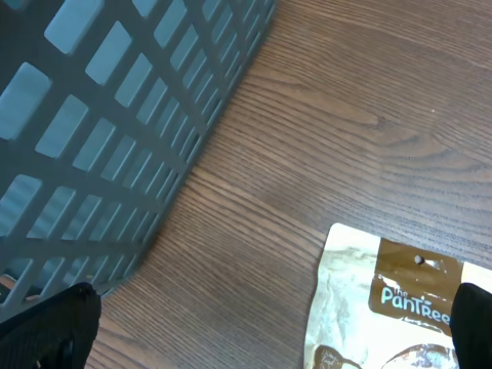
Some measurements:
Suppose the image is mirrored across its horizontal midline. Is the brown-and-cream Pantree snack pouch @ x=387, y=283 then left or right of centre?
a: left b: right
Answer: b
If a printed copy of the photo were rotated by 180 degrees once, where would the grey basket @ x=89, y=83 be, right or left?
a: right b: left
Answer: a
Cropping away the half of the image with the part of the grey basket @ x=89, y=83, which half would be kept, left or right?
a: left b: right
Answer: b
